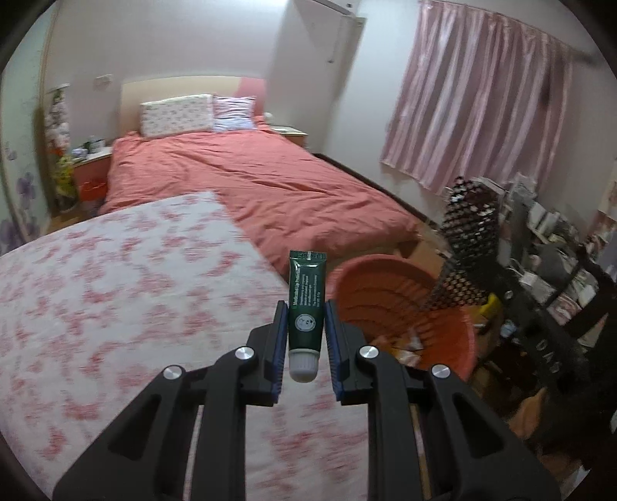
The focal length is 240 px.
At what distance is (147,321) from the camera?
217 mm

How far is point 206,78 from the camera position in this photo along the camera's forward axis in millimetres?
1590

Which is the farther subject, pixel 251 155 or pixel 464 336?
pixel 251 155

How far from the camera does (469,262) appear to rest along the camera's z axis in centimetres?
14.4

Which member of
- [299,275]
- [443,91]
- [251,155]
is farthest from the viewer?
[443,91]

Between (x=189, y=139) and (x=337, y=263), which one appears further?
(x=189, y=139)

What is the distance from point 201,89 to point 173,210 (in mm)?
1996

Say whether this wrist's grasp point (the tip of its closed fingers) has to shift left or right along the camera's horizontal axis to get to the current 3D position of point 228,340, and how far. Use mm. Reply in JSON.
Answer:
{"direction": "left", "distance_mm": 86}

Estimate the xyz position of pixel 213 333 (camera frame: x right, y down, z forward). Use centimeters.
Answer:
(-10.4, 8.7, 23.3)

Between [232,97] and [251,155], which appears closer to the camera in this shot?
[251,155]

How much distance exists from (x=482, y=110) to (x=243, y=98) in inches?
89.37

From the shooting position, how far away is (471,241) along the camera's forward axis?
0.472ft

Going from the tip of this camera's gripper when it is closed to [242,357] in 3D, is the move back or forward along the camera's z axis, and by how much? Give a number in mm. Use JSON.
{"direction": "back", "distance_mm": 60}

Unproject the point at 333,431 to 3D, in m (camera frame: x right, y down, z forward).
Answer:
(0.023, 0.168, 0.176)

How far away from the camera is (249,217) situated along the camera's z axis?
86.3 cm

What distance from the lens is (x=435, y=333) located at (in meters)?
0.400

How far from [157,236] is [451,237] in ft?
1.287

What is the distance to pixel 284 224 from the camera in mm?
865

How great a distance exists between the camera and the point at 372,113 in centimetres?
240.9

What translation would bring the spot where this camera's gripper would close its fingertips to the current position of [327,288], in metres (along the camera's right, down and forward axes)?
(0.027, 0.016, 0.208)

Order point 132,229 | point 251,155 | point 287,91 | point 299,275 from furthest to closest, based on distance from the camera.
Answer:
point 287,91 > point 251,155 > point 132,229 > point 299,275

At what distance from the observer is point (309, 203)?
3.373 ft

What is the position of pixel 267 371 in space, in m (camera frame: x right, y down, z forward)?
(-0.014, 0.039, 0.070)

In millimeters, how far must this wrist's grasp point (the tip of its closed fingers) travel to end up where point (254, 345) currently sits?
51

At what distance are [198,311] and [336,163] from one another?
310.4 cm

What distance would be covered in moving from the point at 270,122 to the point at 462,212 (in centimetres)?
273.4

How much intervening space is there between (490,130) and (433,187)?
2.858 feet
